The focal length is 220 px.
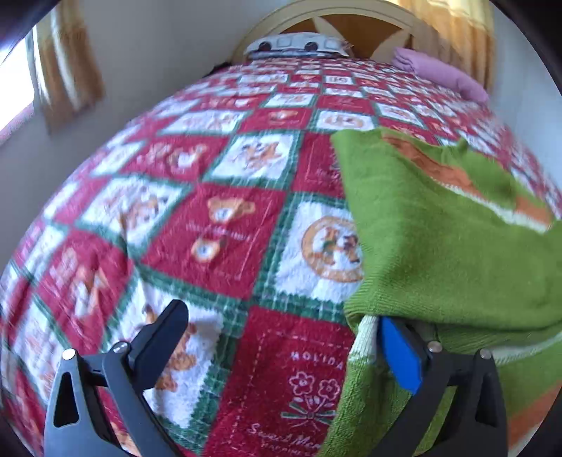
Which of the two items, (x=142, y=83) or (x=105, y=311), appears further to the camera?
(x=142, y=83)

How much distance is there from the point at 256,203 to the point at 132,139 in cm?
32.0

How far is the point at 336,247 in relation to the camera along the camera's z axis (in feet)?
0.437

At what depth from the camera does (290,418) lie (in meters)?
0.075

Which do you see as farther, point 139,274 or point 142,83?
point 142,83

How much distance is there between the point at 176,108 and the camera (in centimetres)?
37.0

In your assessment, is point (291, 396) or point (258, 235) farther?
point (258, 235)

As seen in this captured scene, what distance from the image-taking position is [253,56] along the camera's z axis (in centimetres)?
91.3

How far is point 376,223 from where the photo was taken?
4.35 inches

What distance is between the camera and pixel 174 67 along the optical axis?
3.776ft

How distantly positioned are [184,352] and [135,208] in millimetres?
149

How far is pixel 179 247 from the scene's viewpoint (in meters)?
0.144

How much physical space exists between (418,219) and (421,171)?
7.1 cm

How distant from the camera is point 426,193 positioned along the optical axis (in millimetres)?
126

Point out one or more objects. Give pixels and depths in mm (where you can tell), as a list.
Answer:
- green sweater (439, 246): 99 mm
- patterned pillow (295, 44)
- pink pillow (439, 72)
- quilt (197, 225): 157 mm

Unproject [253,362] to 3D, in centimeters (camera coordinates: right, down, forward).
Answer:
(-1.0, 6.2, 9.5)

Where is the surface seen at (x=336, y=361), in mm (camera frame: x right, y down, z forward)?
(31, 61, 92)

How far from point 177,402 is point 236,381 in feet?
0.118
